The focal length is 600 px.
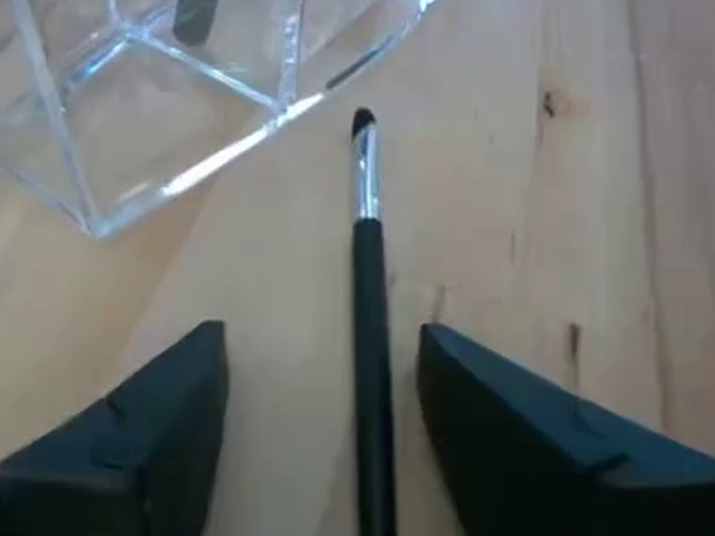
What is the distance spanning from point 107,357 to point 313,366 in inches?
1.48

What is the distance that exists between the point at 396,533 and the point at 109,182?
0.296 ft

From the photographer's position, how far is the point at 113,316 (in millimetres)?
108

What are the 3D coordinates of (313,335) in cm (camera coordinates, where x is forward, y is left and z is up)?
(11.1, 0.9, -1.2)

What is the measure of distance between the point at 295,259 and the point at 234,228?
1.5 centimetres

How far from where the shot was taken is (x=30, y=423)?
0.310 feet

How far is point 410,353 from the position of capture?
0.364ft

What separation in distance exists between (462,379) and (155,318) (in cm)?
5.7

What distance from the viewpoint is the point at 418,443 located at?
0.333 ft

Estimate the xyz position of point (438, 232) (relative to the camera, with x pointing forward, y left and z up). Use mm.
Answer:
(126, -16, 7)

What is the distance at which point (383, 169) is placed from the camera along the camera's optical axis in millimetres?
135

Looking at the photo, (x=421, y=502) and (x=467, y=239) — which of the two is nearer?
(x=421, y=502)

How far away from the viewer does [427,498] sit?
3.81 inches

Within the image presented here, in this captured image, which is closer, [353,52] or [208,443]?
[208,443]

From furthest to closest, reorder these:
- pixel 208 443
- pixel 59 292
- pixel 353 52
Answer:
pixel 353 52
pixel 59 292
pixel 208 443

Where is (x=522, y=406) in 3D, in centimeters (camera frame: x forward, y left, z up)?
(7.8, -2.0, -1.7)

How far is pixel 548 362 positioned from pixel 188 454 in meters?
0.07

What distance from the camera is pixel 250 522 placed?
0.09 meters

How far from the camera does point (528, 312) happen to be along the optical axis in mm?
117

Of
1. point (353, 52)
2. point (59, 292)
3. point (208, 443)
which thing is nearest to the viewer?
point (208, 443)

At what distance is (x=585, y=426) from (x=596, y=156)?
0.09 metres

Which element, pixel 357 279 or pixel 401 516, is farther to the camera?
pixel 357 279

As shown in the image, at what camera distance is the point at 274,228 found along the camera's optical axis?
0.407 feet
